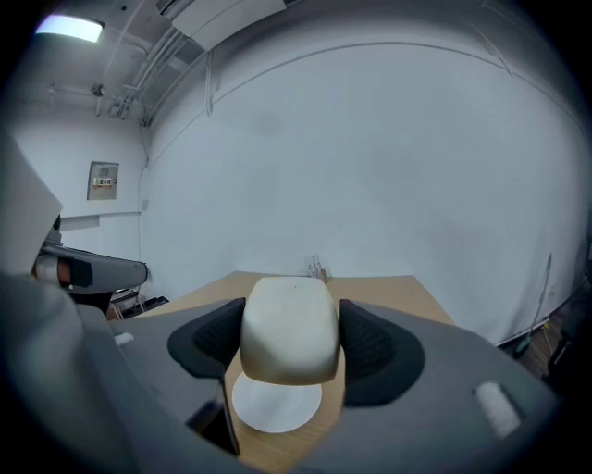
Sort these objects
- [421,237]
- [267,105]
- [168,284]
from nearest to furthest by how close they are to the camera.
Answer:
1. [421,237]
2. [267,105]
3. [168,284]

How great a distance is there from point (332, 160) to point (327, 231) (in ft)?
1.044

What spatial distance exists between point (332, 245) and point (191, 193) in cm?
111.5

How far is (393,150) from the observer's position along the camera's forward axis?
464mm

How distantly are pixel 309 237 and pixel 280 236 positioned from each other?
5.83 inches

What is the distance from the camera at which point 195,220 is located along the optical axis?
95.5 cm

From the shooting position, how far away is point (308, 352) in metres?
0.061

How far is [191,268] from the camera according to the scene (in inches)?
41.54

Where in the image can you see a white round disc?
(275,404)

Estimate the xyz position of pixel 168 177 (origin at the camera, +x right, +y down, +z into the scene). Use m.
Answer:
(-1.317, -0.597, 1.105)

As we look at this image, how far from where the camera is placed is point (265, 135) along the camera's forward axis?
66.8cm

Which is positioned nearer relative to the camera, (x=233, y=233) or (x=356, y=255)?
(x=356, y=255)

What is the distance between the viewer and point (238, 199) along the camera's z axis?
0.773m

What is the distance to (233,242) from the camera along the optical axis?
0.818 meters

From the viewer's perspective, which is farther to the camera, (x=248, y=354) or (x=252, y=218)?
(x=252, y=218)

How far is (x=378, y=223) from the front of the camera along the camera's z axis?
1.730 ft

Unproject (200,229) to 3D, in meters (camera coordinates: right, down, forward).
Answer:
(-0.715, -0.040, 0.939)

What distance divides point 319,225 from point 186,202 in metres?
1.111
